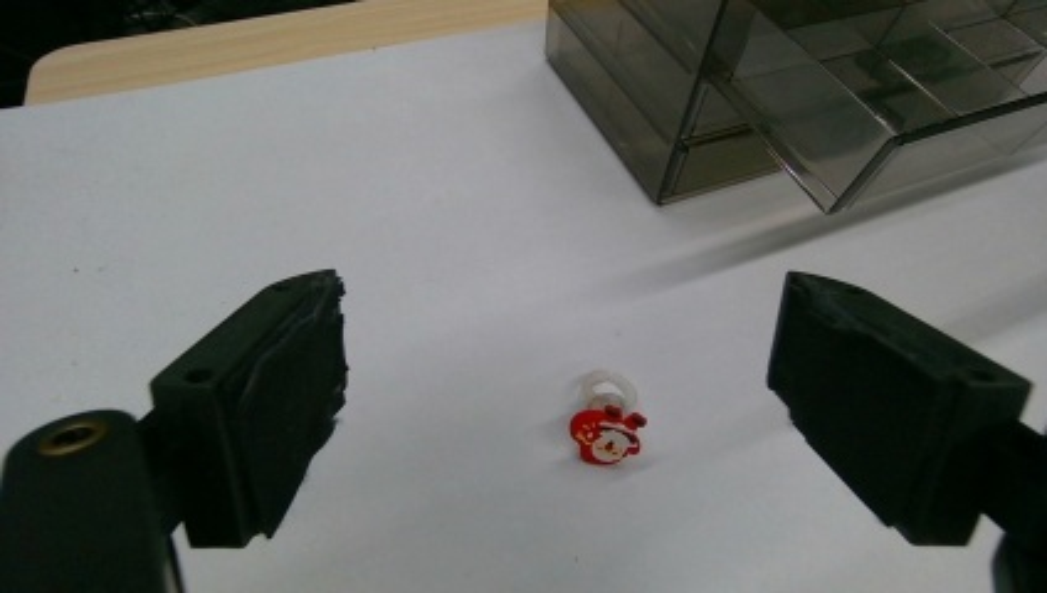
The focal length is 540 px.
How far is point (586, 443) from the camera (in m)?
0.180
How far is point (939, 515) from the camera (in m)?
0.069
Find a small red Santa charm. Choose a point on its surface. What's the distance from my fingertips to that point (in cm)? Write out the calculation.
Where the fingertips would meet: pixel (571, 306), depth ≈ 11.2 cm
Small red Santa charm: pixel (606, 426), depth ≈ 17.5 cm
Forward = object depth − fingertip depth = 17.5 − 11.2 = 6.3 cm
Right of the fingertips ≈ 1.7 cm
Down from the fingertips ≈ 4.0 cm
Distance = √(forward² + right² + down²) = √(6.3² + 1.7² + 4.0²) = 7.7 cm
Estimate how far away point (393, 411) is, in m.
0.193
